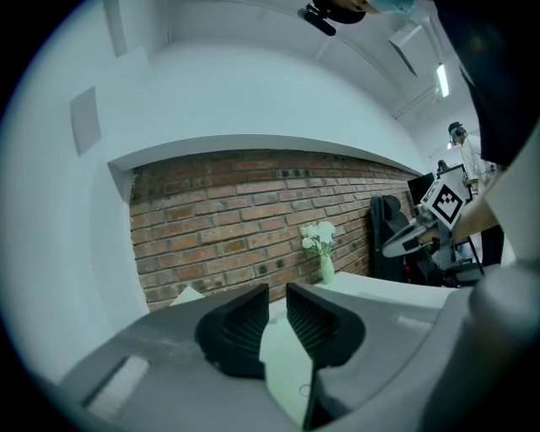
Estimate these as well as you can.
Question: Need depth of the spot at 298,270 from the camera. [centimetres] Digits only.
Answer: 54.8

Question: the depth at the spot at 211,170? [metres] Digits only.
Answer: 0.506

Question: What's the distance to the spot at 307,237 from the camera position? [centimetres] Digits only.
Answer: 49.7

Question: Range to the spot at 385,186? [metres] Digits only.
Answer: 0.961

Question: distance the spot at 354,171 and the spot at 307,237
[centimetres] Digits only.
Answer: 70.4

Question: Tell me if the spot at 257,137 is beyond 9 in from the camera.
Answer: Yes.

